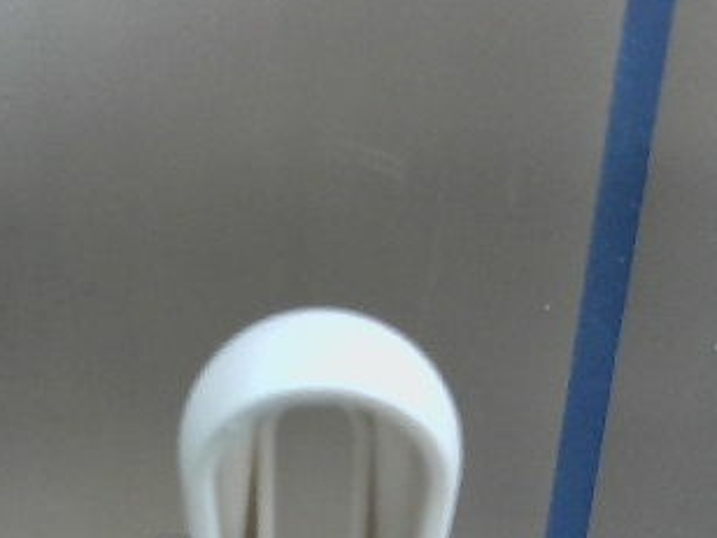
(1) What distance is the spot at pixel (403, 73) from the camera at? In centimetres, please. Leave out the unit.
Solution: 24.7
(2) What's the distance between the spot at pixel (403, 73) and the spot at pixel (403, 31)? In centimetres, please. Leave out the unit.
Solution: 0.9
(3) Q: distance between the spot at pixel (389, 110) and the spot at pixel (322, 245)? In centimetres, please. Leave out the unit.
Solution: 3.4
(4) Checking: how far is the spot at pixel (403, 31) from my camera right now? In centimetres, please. Leave out the unit.
Solution: 24.5
(5) Please tell me the depth of the spot at pixel (322, 245) as seen from the camera. In centimetres, please. Leave out the unit.
Solution: 25.4
(6) what is distance of the spot at pixel (389, 110) to the camera
In centimetres, please. Leave out the unit.
Solution: 24.8
(7) Checking: how far is the spot at pixel (606, 301) from my camera right now? In centimetres, please. Leave out the unit.
Solution: 25.9
